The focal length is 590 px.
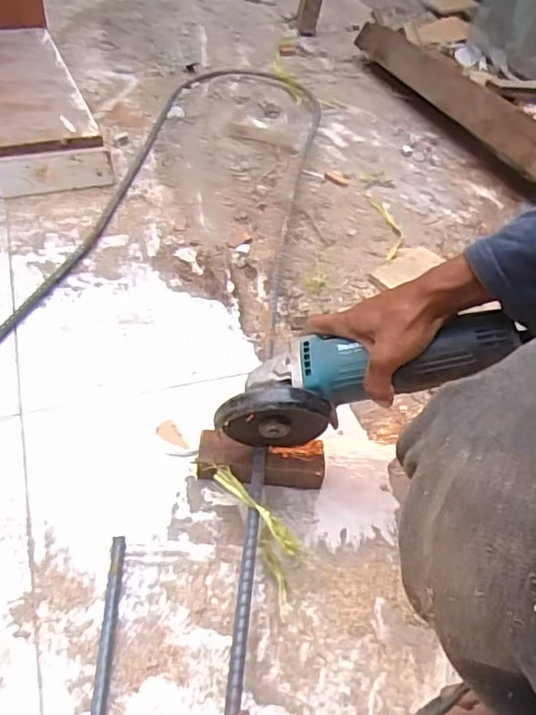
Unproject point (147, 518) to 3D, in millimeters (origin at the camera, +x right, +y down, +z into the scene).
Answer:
(-116, 156, 570)

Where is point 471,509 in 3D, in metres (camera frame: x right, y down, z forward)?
(0.062, 0.047, 0.183)

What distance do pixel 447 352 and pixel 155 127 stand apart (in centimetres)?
90.9

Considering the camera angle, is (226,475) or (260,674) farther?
(226,475)

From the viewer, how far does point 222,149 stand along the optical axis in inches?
45.39

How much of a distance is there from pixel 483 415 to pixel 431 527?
1.63 inches

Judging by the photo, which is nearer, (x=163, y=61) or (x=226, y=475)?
(x=226, y=475)

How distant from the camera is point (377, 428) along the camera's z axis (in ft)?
2.203

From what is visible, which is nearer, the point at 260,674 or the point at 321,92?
the point at 260,674

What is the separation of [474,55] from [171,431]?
151.7 centimetres

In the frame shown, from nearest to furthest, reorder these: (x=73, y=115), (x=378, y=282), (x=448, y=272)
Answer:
1. (x=448, y=272)
2. (x=378, y=282)
3. (x=73, y=115)

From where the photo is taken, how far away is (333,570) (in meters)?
0.550

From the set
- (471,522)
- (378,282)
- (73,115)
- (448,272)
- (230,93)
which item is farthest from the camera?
(230,93)

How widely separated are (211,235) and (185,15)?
1208 millimetres

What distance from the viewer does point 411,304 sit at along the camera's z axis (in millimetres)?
487

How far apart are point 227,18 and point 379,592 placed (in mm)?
1791

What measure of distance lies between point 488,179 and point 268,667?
99.9 cm

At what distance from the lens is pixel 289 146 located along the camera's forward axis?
1179mm

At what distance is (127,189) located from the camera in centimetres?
101.6

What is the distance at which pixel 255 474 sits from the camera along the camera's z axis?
0.582 m

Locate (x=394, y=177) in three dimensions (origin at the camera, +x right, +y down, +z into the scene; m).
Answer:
(0.239, -0.340, 1.127)

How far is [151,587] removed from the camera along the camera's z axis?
521 mm

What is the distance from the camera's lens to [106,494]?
58.3 centimetres
